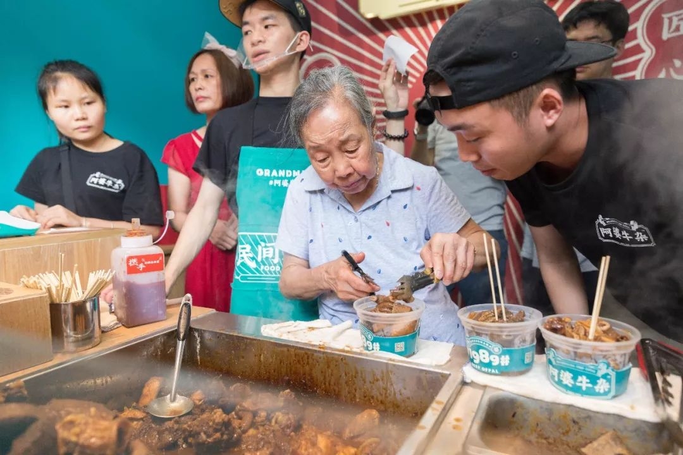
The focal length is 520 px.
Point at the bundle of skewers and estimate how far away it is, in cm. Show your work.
Location: (67, 284)
Edges: (20, 284), (110, 280)
Span in the image = sqrt((110 - 20)^2 + (284 - 280)^2) = 90 px
Physical span ≈ 14.0 cm
Depth = focal length * physical span / span in the image = 520 * 14.0 / 90 = 80.9 cm
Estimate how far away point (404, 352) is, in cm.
77.2
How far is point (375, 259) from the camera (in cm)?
105.1
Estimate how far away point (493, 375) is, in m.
0.70
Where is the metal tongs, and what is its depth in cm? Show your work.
Location: (413, 284)
Edges: (391, 295), (433, 273)
Span in the image = sqrt((433 - 391)^2 + (295 - 273)^2) = 47 px
Physical span ≈ 7.7 cm
Depth = focal length * physical span / span in the image = 520 * 7.7 / 47 = 85.2 cm
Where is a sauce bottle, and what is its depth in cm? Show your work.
Location: (138, 278)
Edges: (135, 218), (140, 325)
Span in the image = sqrt((140 - 135)^2 + (325 - 218)^2) = 107 px
Physical span ≈ 18.7 cm
Depth = focal length * physical span / span in the image = 520 * 18.7 / 107 = 90.9 cm
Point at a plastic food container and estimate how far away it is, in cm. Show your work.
Location: (589, 361)
Edges: (546, 354), (630, 366)
Span in the image = sqrt((630 - 546)^2 + (366 - 354)^2) = 85 px
Physical span ≈ 10.3 cm
Depth = focal length * physical span / span in the image = 520 * 10.3 / 85 = 63.0 cm
